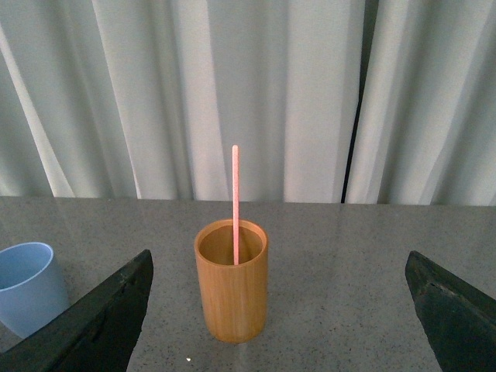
**Do I correct left or right to get aligned with the blue cup at (33, 292)? Reply in plain English.**
It's left for the blue cup at (33, 292).

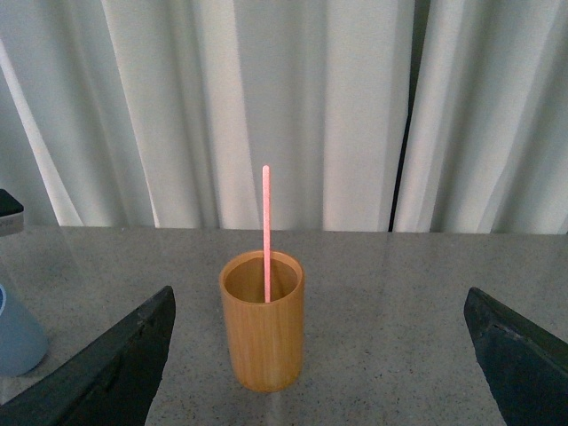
**Do I correct left or right to get aligned with the blue cup at (22, 336)? Reply in plain English.**
It's left for the blue cup at (22, 336).

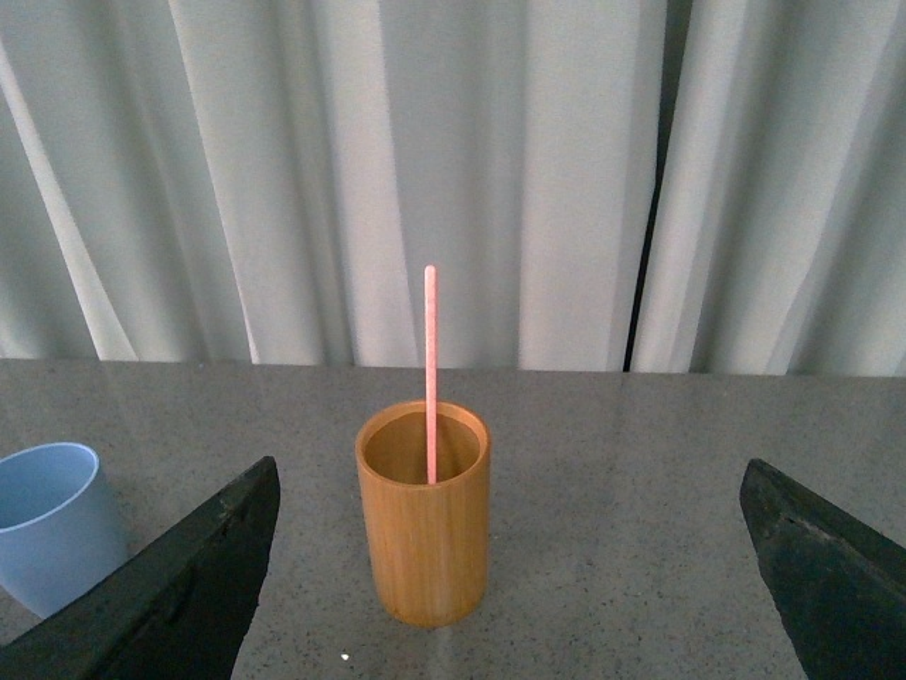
**Do I correct left or right to get aligned with the blue cup at (61, 527)? Reply in plain English.**
It's left for the blue cup at (61, 527).

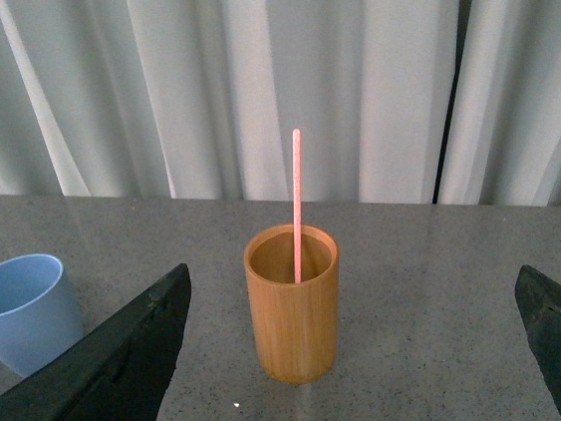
**Do I correct left or right to get aligned with the blue cup at (37, 311)? Reply in plain English.**
It's left for the blue cup at (37, 311).

